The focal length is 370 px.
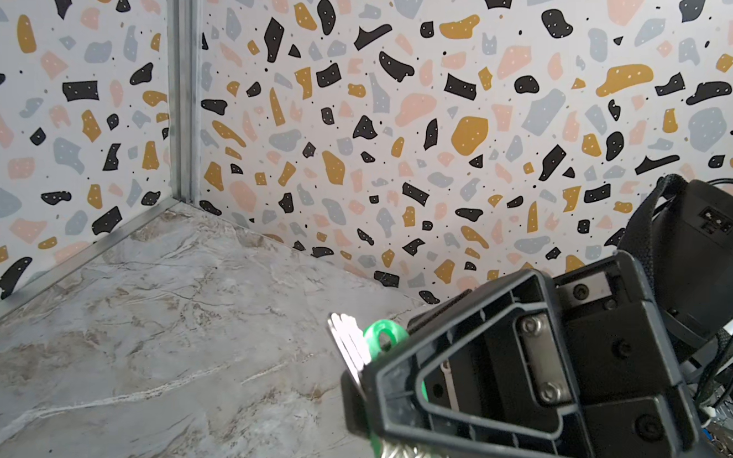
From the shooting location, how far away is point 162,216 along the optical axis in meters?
0.708

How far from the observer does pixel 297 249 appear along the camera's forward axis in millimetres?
743

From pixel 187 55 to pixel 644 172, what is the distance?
2.579 feet

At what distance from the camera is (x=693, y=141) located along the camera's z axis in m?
0.564

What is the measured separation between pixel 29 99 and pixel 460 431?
601 mm

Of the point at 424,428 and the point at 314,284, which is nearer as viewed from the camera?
the point at 424,428

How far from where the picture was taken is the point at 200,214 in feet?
2.439

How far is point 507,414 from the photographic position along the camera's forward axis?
116 millimetres

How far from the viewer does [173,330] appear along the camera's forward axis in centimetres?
52.2

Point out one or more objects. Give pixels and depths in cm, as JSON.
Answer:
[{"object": "green key", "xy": [371, 338], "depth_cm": 9.7}]

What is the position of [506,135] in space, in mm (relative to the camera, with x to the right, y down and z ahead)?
(240, -143, 631)

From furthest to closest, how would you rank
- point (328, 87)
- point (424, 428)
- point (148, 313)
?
point (328, 87) → point (148, 313) → point (424, 428)

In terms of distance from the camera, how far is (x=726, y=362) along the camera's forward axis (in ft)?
0.657

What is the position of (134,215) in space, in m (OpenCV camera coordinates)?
(-0.408, -0.016, 0.711)

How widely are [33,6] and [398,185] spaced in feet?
1.653

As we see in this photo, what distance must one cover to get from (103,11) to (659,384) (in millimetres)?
687

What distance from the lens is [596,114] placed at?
1.921ft

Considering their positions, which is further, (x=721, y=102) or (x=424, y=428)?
(x=721, y=102)
